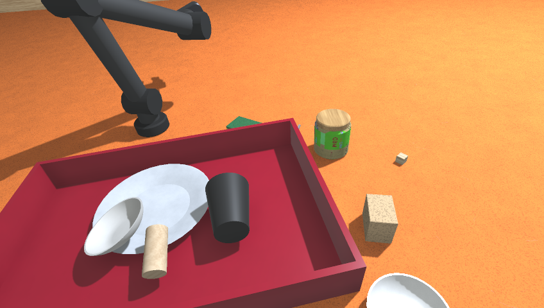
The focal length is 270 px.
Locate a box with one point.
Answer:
(379, 218)

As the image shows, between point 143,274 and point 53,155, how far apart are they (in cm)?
56.3

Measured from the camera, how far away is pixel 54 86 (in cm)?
114.8

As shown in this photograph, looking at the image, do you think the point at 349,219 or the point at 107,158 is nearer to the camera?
the point at 349,219

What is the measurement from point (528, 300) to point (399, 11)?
5.456 ft

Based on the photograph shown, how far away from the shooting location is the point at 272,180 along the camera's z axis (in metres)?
0.622

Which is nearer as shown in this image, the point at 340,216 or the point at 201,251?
the point at 340,216

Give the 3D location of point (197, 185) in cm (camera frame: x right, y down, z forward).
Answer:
(-16.6, 6.9, 61.1)

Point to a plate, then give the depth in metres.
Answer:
(161, 201), 0.594 metres

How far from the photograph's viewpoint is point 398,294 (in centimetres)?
41.2

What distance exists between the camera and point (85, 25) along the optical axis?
0.570 metres

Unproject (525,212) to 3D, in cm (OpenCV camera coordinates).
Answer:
(47.2, 10.9, 51.1)

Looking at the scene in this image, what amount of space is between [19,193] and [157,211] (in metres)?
0.269

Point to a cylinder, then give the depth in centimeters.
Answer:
(155,252), 44.2 centimeters

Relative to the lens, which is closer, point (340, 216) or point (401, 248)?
point (340, 216)

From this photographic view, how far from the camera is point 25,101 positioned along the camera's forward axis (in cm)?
106.2

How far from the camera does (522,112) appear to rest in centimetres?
75.4

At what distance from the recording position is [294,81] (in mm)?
1011

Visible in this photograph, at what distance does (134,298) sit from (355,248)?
358 millimetres

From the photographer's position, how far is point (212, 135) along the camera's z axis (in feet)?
2.159

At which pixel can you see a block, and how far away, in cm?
(401,158), 62.5 cm
